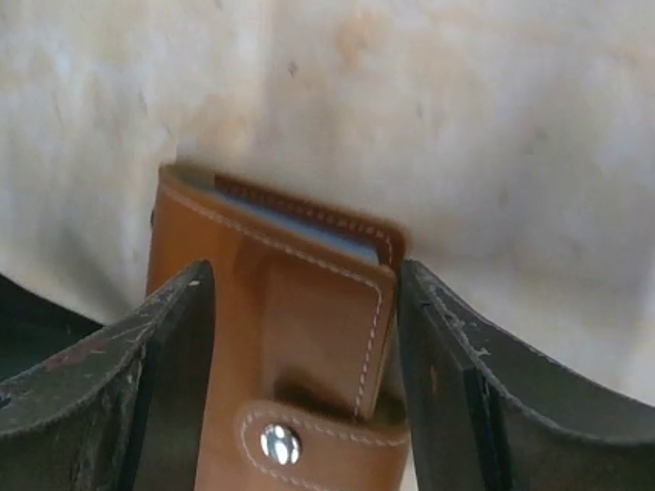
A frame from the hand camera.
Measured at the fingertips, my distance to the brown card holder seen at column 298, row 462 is 4.6 centimeters.
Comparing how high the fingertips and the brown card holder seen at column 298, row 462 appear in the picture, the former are higher.
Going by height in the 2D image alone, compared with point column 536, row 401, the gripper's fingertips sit higher.
